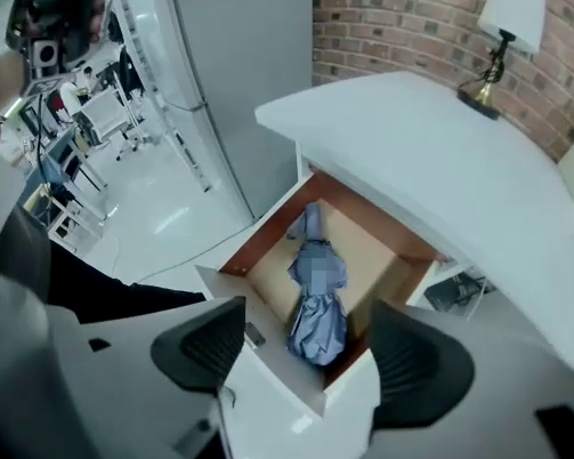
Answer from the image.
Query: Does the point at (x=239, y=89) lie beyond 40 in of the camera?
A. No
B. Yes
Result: A
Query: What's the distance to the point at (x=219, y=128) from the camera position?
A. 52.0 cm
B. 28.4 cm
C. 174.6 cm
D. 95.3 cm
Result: A
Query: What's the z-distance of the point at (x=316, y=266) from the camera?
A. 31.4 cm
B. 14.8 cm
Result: A
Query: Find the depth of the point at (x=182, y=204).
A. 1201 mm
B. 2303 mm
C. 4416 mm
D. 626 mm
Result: A
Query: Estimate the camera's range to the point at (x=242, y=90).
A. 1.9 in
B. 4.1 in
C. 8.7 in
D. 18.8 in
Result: D
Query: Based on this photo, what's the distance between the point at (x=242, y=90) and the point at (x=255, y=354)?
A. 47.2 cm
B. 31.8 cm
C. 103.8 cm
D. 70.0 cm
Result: D
